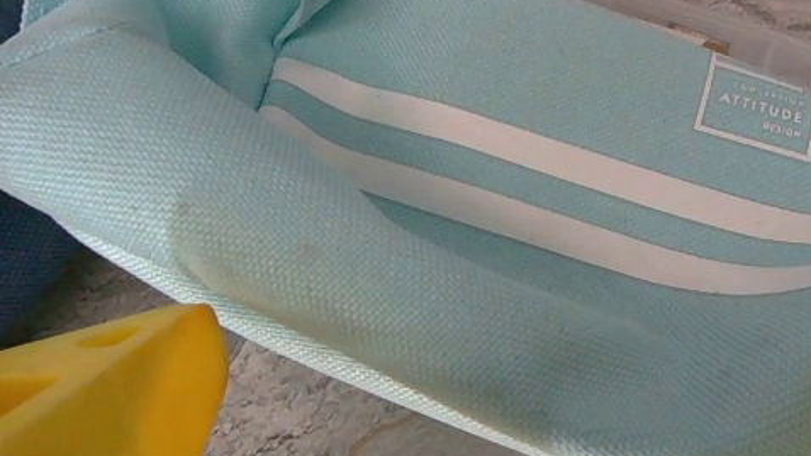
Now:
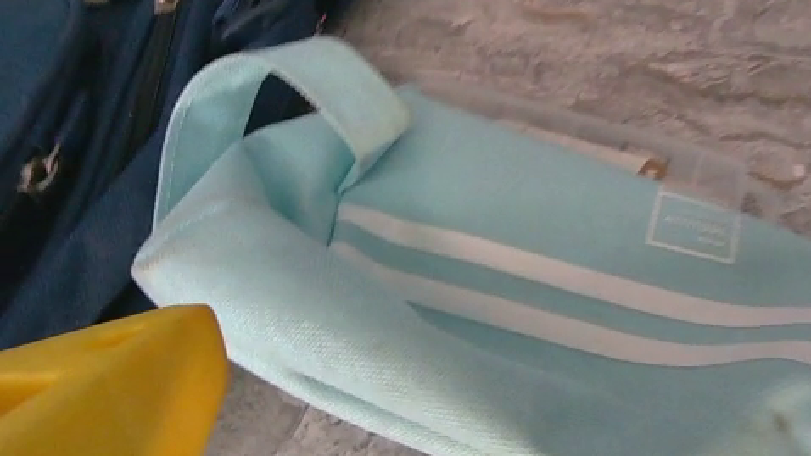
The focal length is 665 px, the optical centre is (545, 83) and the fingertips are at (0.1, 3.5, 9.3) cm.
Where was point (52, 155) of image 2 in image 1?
out of view
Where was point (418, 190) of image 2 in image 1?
[386, 46]
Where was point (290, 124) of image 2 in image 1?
out of view
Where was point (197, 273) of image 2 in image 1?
[35, 123]
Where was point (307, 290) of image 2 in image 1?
[207, 160]
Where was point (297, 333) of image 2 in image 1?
[184, 220]
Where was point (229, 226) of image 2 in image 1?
[93, 62]
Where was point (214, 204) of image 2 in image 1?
[75, 30]
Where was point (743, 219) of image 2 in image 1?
out of view
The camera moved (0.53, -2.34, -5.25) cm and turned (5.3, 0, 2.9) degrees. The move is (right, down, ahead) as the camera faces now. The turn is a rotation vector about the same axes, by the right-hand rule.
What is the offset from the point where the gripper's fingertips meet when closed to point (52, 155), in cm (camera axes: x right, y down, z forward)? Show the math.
In image 1: out of view, so can't triangulate
Depth ≈ 18.5 cm
Right of the camera ≈ -13.9 cm
Down from the camera ≈ 2.0 cm
From the fingertips = (right, down, depth) - fingertips = (-13.9, 2.0, 18.5) - (0.1, 3.5, 9.3) = (-14.0, -1.5, 9.2) cm
If I closed now, would that point be between the fingertips? no
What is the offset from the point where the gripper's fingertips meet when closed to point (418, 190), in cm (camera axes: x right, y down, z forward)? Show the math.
In image 1: (386, 46)
Lens distortion: small
Corrected for the turn = (386, 46) rotated by (-5.3, 0, -2.9) degrees = (386, 116)
Disparity in y = 116 - 190 = -74 px
Pixels from centre = 116 - 83 = 33 px
Depth = (focal length * move down - pixels from centre * move ahead) / disparity = (665 * (-2.34) - 33 * (-5.25)) / (-74) = (-1556.1 - (-173.25)) / (-74) = -1382.85 / (-74) = 18.7 cm
Right of the camera = (x - centre x) * depth / focal length = (418 - 545) * 18.7 / 665 = -3.6 cm
Down from the camera = (y - centre y) * depth / focal length = (190 - 83) * 18.7 / 665 = 3.0 cm
From the fingertips = (right, down, depth) - fingertips = (-3.6, 3.0, 18.7) - (0.1, 3.5, 9.3) = (-3.7, -0.5, 9.4) cm
If I closed now, would that point be between the fingertips? no
